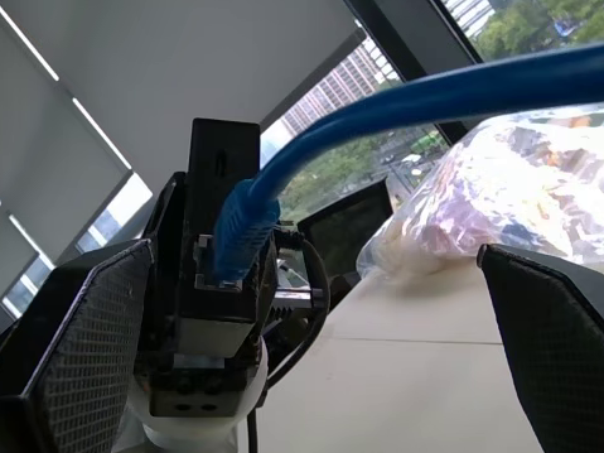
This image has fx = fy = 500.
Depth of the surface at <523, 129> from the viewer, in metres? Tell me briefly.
The depth of the surface at <523, 129> is 0.595 metres.
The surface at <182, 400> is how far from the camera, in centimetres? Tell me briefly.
The z-distance from the camera to the surface at <182, 400> is 19.0 centimetres.
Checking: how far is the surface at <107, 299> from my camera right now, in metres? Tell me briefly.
The surface at <107, 299> is at a depth of 0.078 metres.
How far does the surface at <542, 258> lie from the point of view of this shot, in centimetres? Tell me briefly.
The surface at <542, 258> lies at roughly 8.9 centimetres from the camera.
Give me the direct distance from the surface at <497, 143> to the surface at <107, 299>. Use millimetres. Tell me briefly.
A string stretched from the surface at <497, 143> to the surface at <107, 299> would measure 609 millimetres.
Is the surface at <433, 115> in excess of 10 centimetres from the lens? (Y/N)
N.
